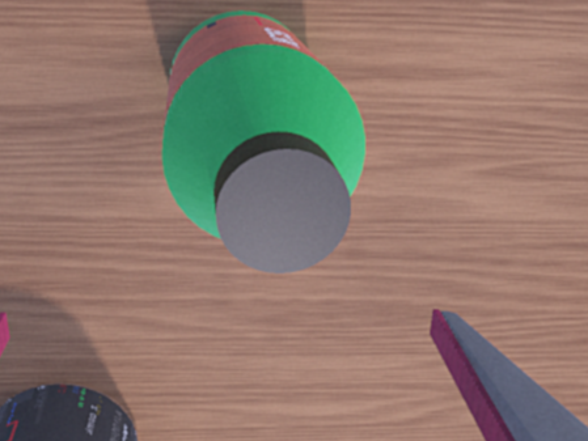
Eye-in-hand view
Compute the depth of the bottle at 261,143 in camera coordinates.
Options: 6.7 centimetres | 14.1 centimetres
14.1 centimetres
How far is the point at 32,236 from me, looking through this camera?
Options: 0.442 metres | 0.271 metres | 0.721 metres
0.271 metres
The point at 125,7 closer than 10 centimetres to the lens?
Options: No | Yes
No
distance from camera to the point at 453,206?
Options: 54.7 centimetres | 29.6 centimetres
29.6 centimetres
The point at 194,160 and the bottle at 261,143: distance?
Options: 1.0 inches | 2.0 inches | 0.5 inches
1.0 inches
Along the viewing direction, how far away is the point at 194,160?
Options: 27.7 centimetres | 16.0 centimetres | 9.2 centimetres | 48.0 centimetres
16.0 centimetres
